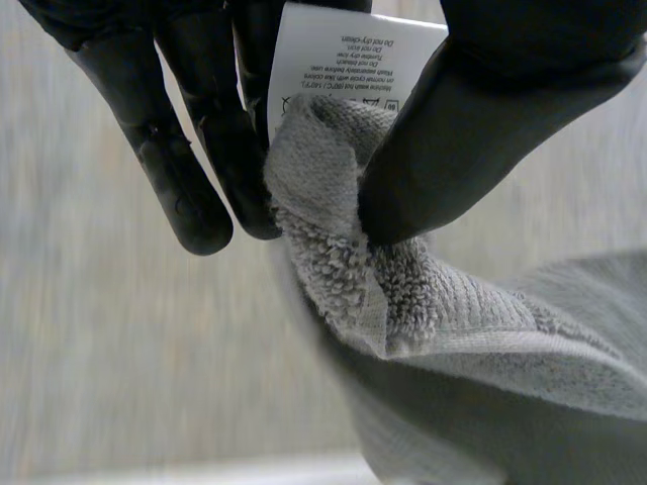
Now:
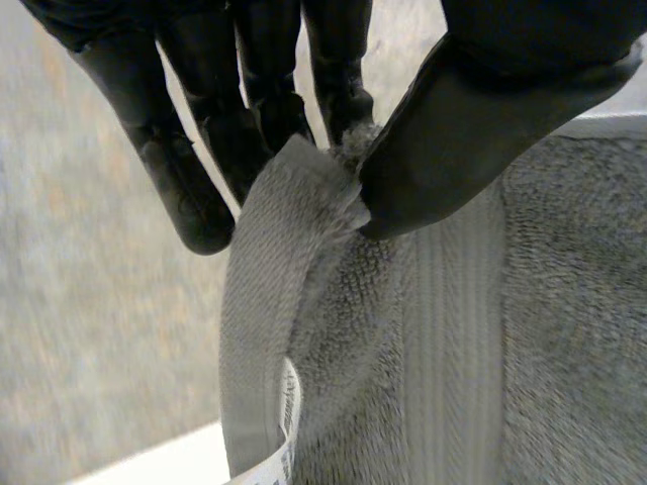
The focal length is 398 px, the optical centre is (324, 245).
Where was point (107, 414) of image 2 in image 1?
[84, 417]
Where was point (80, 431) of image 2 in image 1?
[47, 428]
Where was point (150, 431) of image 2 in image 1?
[124, 452]
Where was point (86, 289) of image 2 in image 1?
[107, 264]
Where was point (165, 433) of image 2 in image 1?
[141, 460]
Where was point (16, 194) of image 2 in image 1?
[68, 140]
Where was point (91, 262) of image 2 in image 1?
[122, 235]
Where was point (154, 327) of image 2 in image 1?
[167, 329]
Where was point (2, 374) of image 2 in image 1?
out of view
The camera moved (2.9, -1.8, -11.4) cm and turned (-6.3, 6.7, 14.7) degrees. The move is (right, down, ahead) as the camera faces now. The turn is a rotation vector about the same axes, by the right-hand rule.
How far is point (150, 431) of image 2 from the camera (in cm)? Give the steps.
In image 1: (124, 452)
Lens distortion: small
Without the rotation = (124, 452) rotated by (6.3, -6.7, -14.7) degrees = (132, 459)
Disparity in y = 459 − 431 = 28 px
Pixels from centre = 459 − 245 = 214 px
Depth = (focal length × move down − pixels from centre × move ahead) ÷ disparity = (398 × (-1.8) − 214 × (-11.4)) ÷ 28 = (-716.4 − (-2439.6)) ÷ 28 = 1723.2 ÷ 28 = 61.5 cm
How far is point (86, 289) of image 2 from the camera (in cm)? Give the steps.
In image 1: (107, 264)
Lens distortion: small
Without the rotation = (107, 264) rotated by (6.3, -6.7, -14.7) degrees = (52, 285)
Disparity in x = 52 − 86 = -34 px
Pixels from centre = 52 − 324 = -272 px
Depth = (focal length × move right − pixels from centre × move ahead) ÷ disparity = (398 × 2.9 − (-272) × (-11.4)) ÷ (-34) = (1154.2 − 3100.8) ÷ (-34) = -1946.6 ÷ (-34) = 57.3 cm
